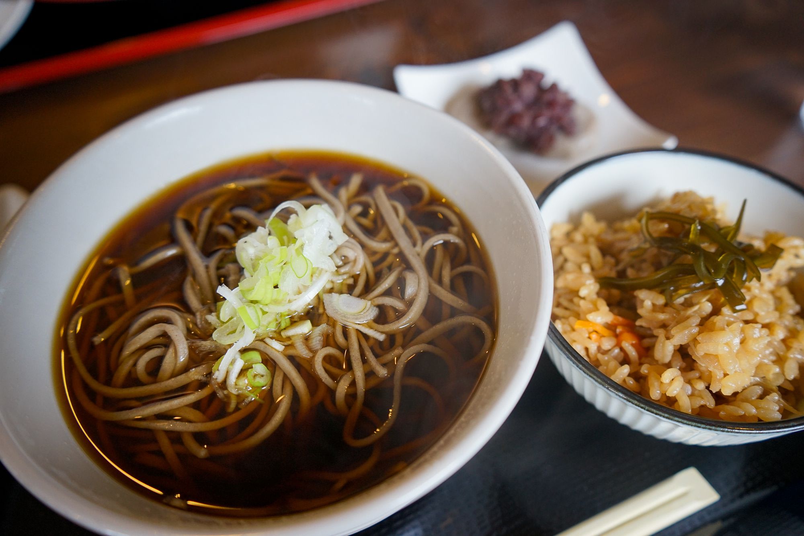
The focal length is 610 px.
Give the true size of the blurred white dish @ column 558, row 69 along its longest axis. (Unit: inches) 5.1 inches
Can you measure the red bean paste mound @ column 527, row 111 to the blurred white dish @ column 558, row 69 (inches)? 2.0 inches
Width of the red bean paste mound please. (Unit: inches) 1.7 inches
